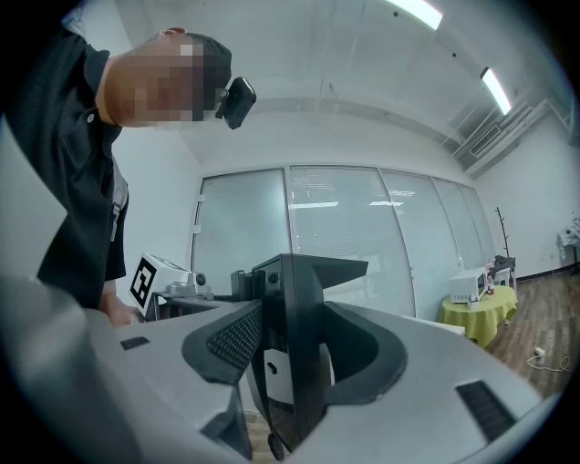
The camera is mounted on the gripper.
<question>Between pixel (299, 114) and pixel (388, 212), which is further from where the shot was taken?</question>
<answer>Pixel (299, 114).</answer>
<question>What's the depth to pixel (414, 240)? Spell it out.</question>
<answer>Four feet.</answer>
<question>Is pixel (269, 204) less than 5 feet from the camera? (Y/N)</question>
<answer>Y.</answer>
